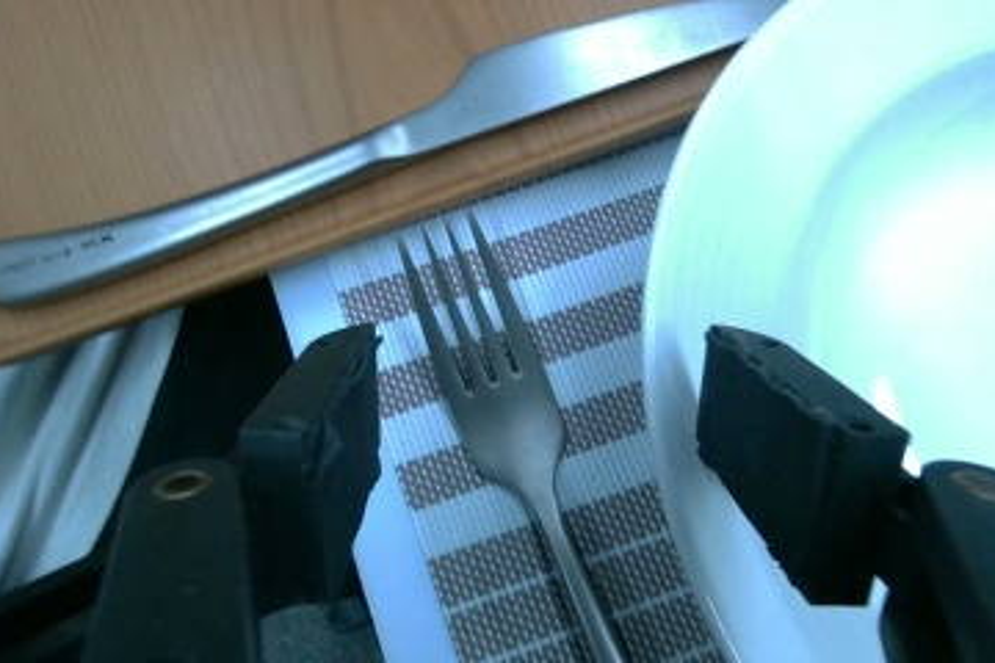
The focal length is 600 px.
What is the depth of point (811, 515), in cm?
7.1
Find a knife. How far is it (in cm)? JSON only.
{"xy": [543, 73], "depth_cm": 15.4}
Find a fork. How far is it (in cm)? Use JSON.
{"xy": [504, 407], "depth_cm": 14.3}
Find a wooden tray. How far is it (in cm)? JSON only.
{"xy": [92, 109], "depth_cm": 16.2}
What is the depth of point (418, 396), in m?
0.146
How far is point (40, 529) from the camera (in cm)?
22.0
